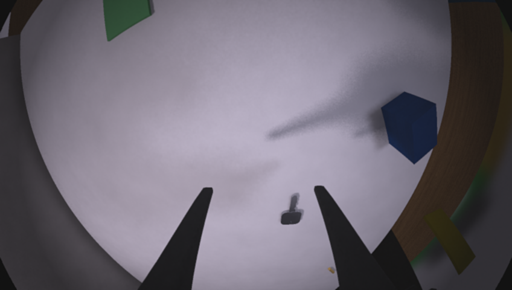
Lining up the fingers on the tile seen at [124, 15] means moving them 11 cm left and 13 cm up.
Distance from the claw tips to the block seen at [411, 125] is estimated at 12 cm.
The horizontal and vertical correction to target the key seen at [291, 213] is 3 cm right and 7 cm down.
